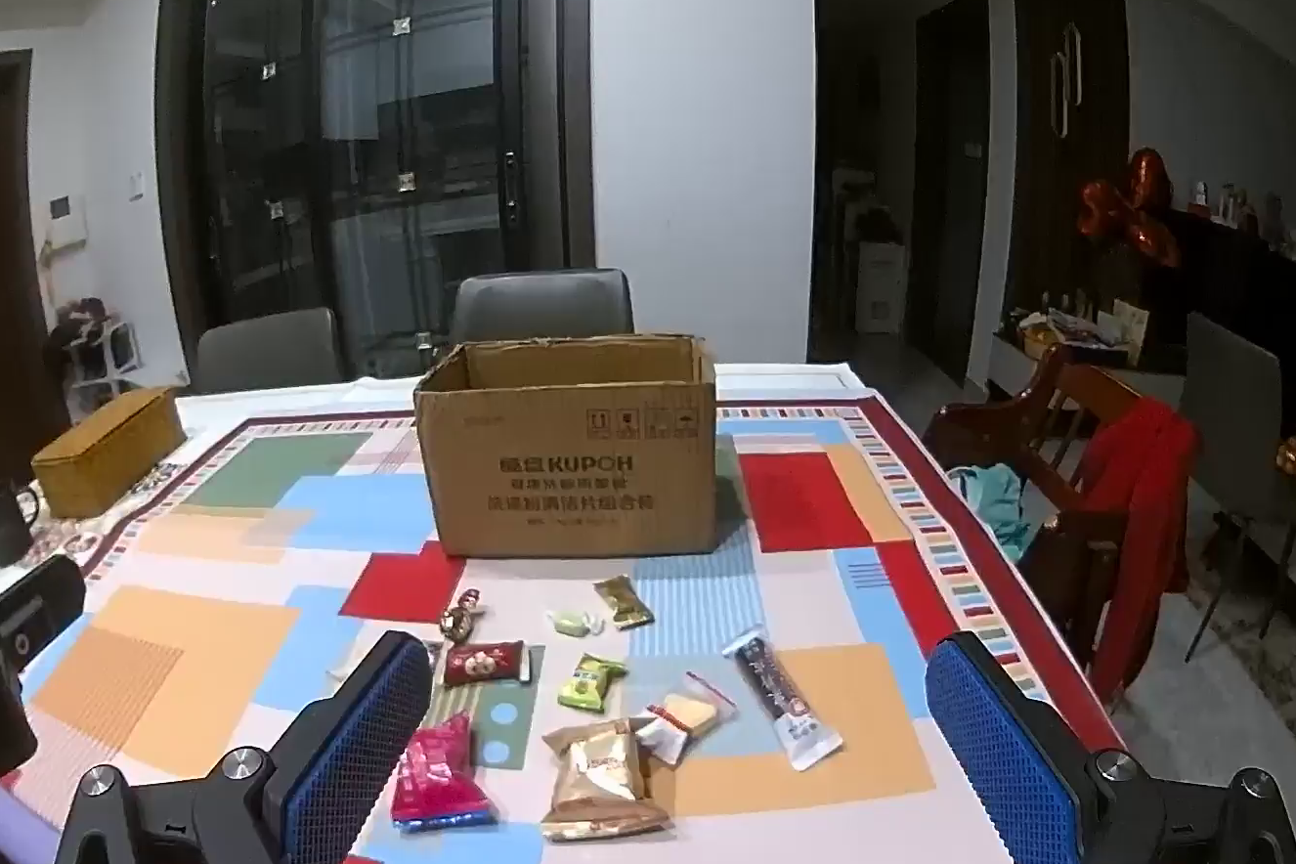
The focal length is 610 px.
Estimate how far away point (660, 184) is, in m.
1.477
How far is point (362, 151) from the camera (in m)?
1.486
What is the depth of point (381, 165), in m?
1.513
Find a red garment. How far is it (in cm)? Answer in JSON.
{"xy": [1135, 467], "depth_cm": 60.9}
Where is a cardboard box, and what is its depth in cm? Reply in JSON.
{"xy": [570, 446], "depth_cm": 44.5}
